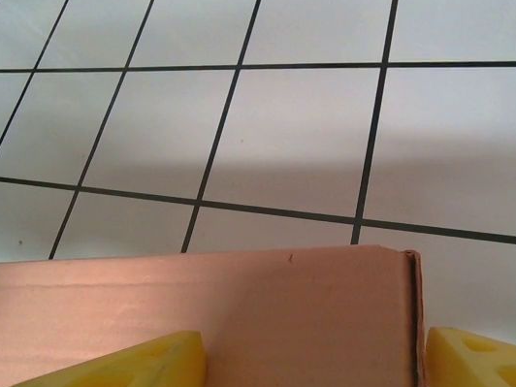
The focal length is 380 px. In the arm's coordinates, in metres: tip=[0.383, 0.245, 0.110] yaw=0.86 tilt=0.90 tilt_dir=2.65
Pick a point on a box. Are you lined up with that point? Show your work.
Box: at (312, 336)
Where the gripper would land, going straight down: (313, 351)
Offset right in the picture ≈ 0.002 m
Offset up in the picture ≈ 0.003 m
Picture right, in the arm's axes = (cos(yaw), sin(yaw)) = (cos(0.86), sin(0.86)) = (0.652, 0.758)
Picture up, in the arm's axes = (-sin(yaw), cos(yaw)) = (-0.758, 0.652)
Move = offset right · picture right + offset up · picture up = 0.002 · (0.652, 0.758) + 0.003 · (-0.758, 0.652) = (-0.001, 0.003) m
New position = tip + move = (0.383, 0.245) + (-0.001, 0.003) = (0.382, 0.248) m
Distance to move = √((-0.001)² + 0.003²) = 0.003 m
Lined up (within 0.02 m)? 0.003 < 0.02, so yes
